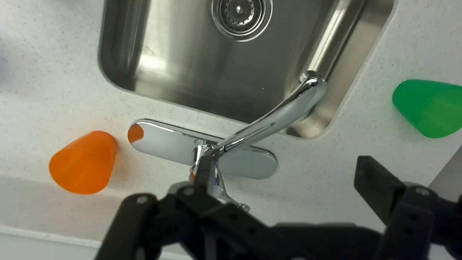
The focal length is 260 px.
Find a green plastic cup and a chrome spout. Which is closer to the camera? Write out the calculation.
Green plastic cup: pixel (429, 108), depth ≈ 35.5 cm
Chrome spout: pixel (271, 124), depth ≈ 29.9 cm
Comparison: 29.9 < 35.5
Closer: chrome spout
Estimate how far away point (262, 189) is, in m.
0.502
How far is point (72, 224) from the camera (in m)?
0.408
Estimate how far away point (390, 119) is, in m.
0.453
